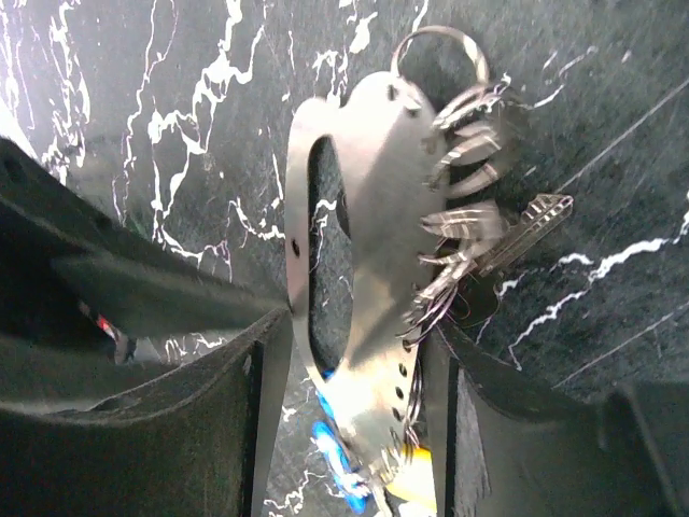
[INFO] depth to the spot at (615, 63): 9.1cm
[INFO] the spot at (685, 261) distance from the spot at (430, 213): 6.3cm
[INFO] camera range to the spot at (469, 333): 14.1cm
